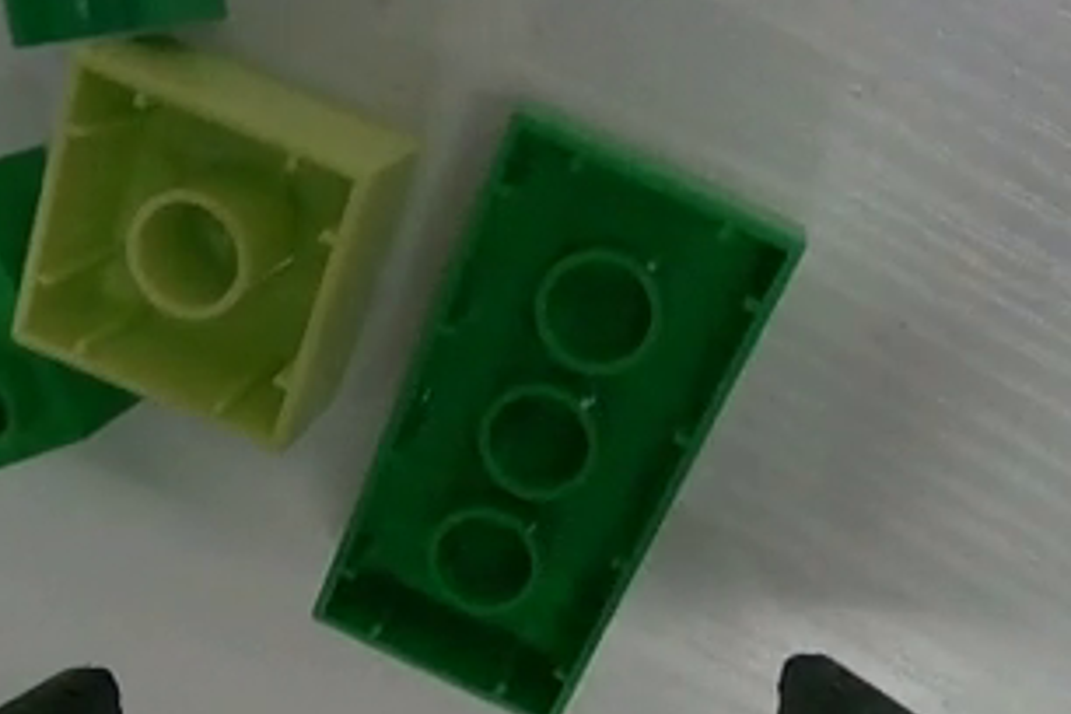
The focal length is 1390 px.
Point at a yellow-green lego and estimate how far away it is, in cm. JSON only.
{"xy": [215, 229], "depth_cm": 14.2}
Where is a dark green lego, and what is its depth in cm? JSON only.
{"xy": [610, 288], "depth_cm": 14.3}
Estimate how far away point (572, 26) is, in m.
0.14
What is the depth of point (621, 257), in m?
0.14
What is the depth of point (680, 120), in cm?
14.4
